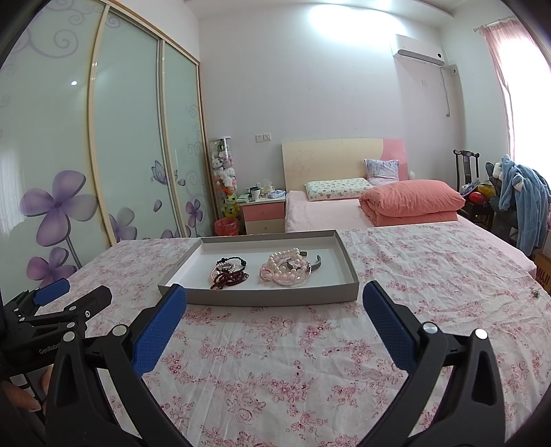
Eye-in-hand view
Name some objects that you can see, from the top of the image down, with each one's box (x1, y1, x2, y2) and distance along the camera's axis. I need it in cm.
- bed: [282, 139, 536, 278], 224.2 cm
- green patterned pillow: [305, 178, 373, 201], 188.4 cm
- pink folded quilt: [359, 179, 465, 226], 108.9 cm
- pink and white nightstand: [239, 196, 286, 235], 216.8 cm
- red trash bin: [215, 218, 239, 236], 212.6 cm
- gray shallow box: [158, 230, 359, 307], 33.8 cm
- pearl bracelet: [259, 248, 312, 286], 39.2 cm

